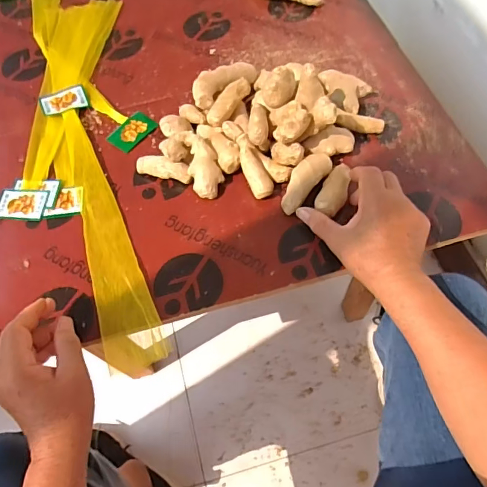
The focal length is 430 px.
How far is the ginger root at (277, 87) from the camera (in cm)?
50.1
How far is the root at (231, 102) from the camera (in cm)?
52.4
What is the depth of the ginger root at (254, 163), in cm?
49.3
